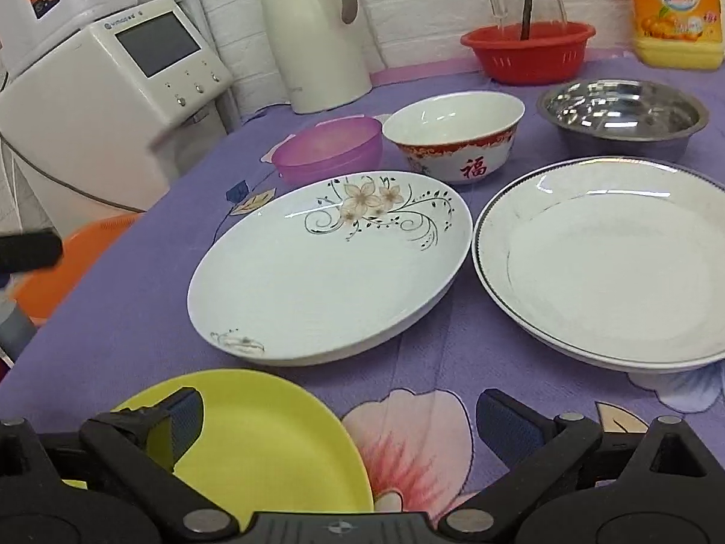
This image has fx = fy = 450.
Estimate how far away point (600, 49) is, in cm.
53.6
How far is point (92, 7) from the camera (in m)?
0.53
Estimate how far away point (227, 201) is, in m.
0.45
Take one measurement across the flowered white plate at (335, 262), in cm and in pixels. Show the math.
Actual size ≈ 16.9 cm
Edge pixels: (189, 317), (472, 223)
Size in pixels = √((472 − 189)² + (317 − 223)²) = 298 px
